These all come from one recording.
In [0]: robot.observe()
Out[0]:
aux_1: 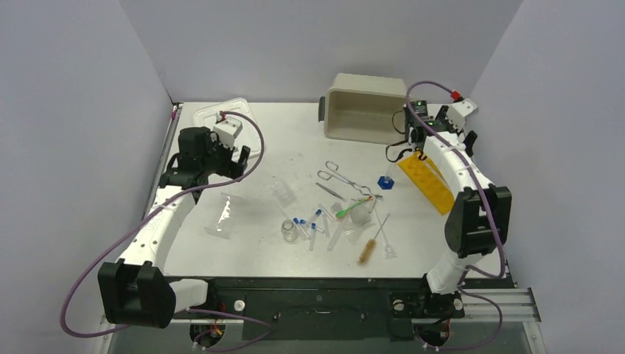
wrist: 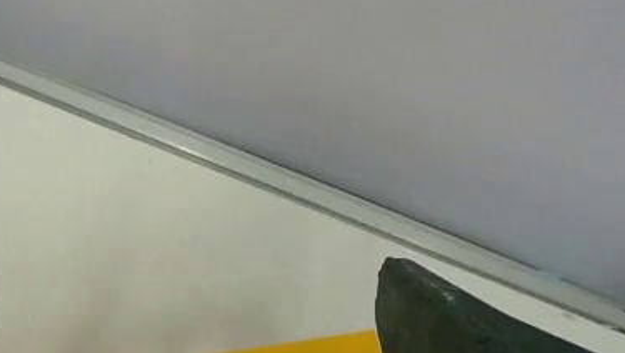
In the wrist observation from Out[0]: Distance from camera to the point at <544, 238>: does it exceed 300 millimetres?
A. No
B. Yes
B
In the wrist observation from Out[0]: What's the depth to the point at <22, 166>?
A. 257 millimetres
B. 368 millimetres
B
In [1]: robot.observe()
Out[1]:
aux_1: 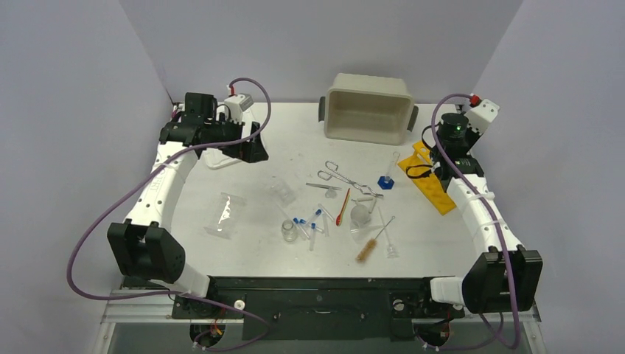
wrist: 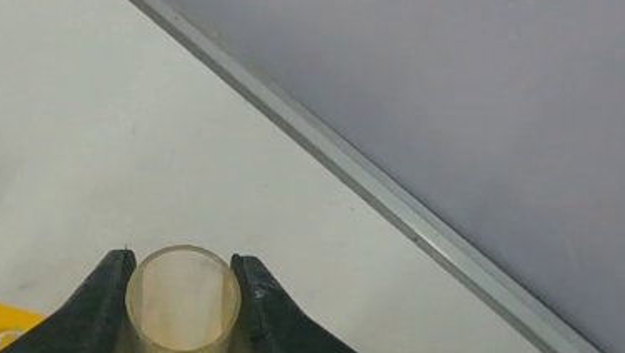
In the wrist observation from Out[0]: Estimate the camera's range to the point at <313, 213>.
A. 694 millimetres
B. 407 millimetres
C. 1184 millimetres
B
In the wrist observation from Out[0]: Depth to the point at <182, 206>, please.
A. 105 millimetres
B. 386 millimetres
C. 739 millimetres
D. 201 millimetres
B
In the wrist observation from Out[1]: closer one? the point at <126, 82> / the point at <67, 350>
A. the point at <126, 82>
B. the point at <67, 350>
B
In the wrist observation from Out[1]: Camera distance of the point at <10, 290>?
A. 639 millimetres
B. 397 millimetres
B
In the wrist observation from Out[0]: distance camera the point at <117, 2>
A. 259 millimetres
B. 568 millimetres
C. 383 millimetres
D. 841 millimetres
C
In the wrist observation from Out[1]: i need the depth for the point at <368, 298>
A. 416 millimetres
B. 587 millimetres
A
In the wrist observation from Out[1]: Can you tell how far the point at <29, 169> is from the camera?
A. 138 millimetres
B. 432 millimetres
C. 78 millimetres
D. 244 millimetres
B
